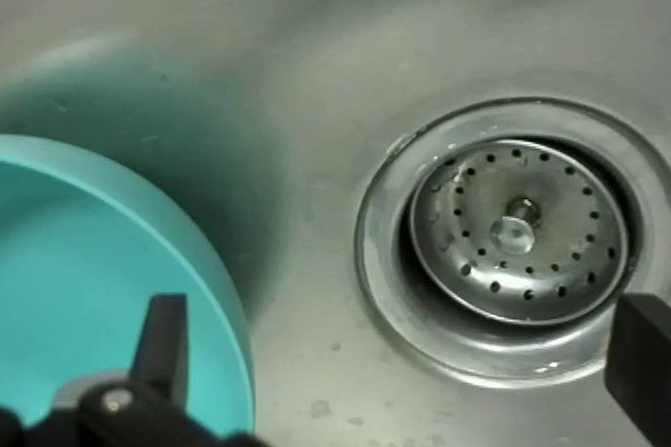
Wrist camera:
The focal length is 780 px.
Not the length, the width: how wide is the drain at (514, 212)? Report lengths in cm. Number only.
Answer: 8
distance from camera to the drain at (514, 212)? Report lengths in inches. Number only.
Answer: 12
